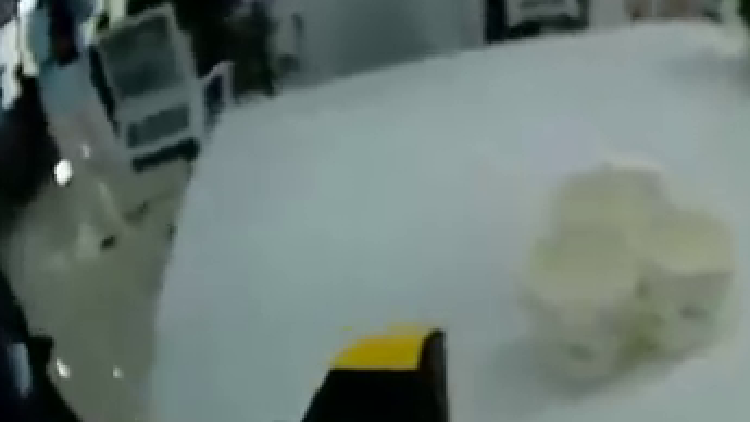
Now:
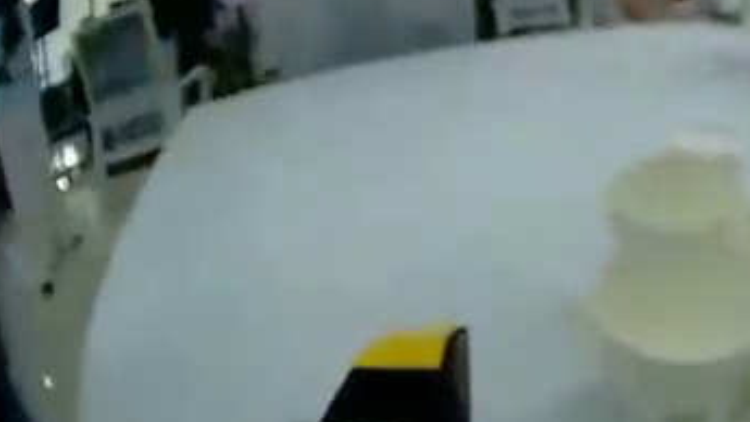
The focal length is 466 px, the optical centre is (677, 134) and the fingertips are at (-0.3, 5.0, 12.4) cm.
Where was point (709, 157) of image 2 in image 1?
[636, 171]
